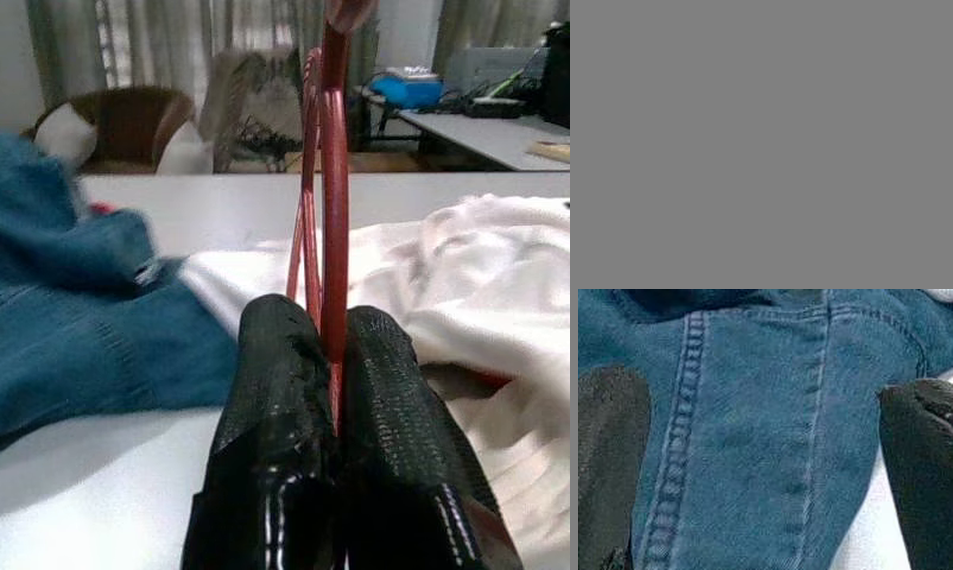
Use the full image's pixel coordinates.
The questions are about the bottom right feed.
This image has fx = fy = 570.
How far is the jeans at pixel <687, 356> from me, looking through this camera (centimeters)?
Around 26.8 centimeters
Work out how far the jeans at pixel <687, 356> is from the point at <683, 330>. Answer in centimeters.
Around 2.0 centimeters
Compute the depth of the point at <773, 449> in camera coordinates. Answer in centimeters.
Around 22.4 centimeters
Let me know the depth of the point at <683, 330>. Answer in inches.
Around 11.1 inches
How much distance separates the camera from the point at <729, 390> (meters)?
Around 0.256 meters
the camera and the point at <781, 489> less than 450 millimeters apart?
Yep
